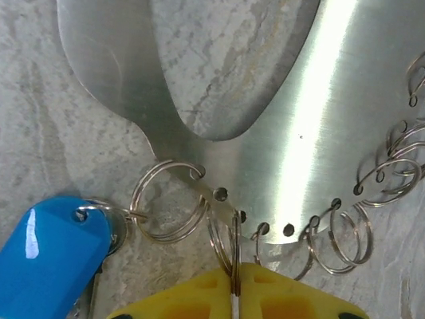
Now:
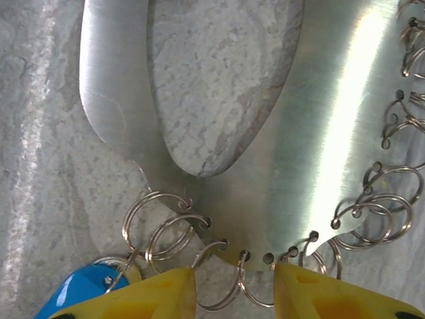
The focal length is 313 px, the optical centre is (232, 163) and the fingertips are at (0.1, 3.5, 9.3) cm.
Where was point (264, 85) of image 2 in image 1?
out of view
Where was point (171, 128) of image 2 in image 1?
[169, 38]
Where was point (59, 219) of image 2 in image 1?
[24, 148]
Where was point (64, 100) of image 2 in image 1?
out of view
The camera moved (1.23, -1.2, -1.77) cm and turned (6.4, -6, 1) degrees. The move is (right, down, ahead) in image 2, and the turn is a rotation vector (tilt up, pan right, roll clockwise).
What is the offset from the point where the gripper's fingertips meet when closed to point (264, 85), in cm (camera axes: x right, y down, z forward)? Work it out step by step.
Match in image 1: out of view, so can't triangulate
Depth: about 11.2 cm
Right of the camera = (x - centre x) * depth / focal length = (264 - 232) * 11.2 / 313 = 1.1 cm
Down from the camera = (y - centre y) * depth / focal length = (85 - 163) * 11.2 / 313 = -2.8 cm
From the fingertips = (right, down, depth) - fingertips = (1.1, -2.8, 11.2) - (0.1, 3.5, 9.3) = (1.0, -6.3, 1.9) cm
Between the fingers? no
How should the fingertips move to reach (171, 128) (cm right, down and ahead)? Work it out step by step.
Match in image 1: (169, 38)
Lens distortion: small
With the camera's turn undone = (169, 38) rotated by (-6.4, 6, -1) degrees = (202, 79)
Shift in y = 79 - 128 = -49 px
Pixels from centre = 79 - 163 = -84 px
Depth = (focal length * move down - pixels from centre * move ahead) / shift = (313 * (-1.2) - (-84) * (-1.77)) / (-49) = (-375.6 - 148.68) / (-49) = -524.28 / (-49) = 10.7 cm
Right of the camera = (x - centre x) * depth / focal length = (171 - 232) * 10.7 / 313 = -2.1 cm
Down from the camera = (y - centre y) * depth / focal length = (128 - 163) * 10.7 / 313 = -1.2 cm
From the fingertips = (right, down, depth) - fingertips = (-2.1, -1.2, 10.7) - (0.1, 3.5, 9.3) = (-2.2, -4.7, 1.4) cm
Between the fingers? no
